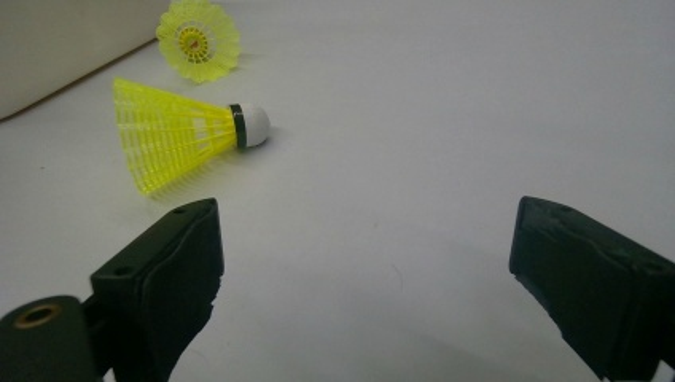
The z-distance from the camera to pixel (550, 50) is 25 cm.
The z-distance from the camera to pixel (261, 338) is 13 cm.
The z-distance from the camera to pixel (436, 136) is 20 cm.
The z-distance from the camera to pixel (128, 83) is 18 cm.
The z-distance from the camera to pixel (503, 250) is 14 cm.
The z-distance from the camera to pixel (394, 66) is 27 cm.
